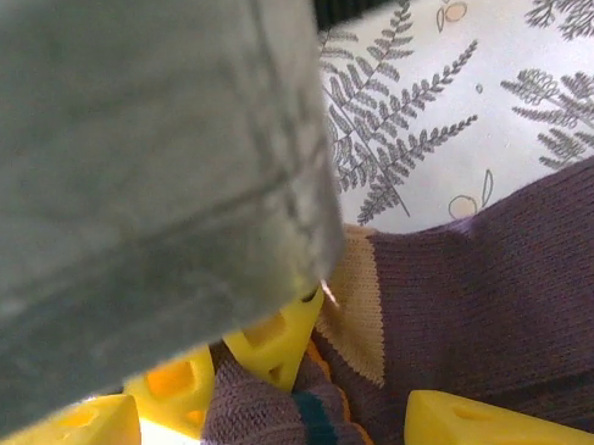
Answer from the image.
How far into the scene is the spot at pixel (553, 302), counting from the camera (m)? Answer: Maybe 0.120m.
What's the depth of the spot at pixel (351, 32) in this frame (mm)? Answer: I'd estimate 192mm.
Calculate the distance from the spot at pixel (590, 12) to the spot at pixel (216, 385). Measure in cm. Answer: It comes to 15.1cm.
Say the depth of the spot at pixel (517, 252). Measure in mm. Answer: Maybe 128mm.
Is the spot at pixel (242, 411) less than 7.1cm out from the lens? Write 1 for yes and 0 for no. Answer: 0
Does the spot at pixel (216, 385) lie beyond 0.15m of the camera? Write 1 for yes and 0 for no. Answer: 0
